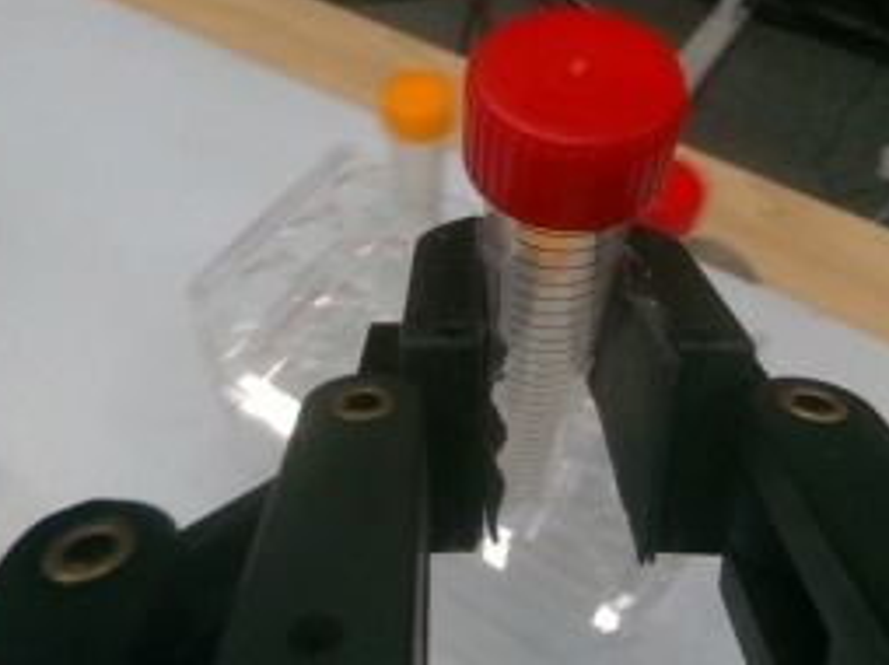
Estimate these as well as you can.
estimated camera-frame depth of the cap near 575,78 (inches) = 2.4
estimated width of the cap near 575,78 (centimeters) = 1.7
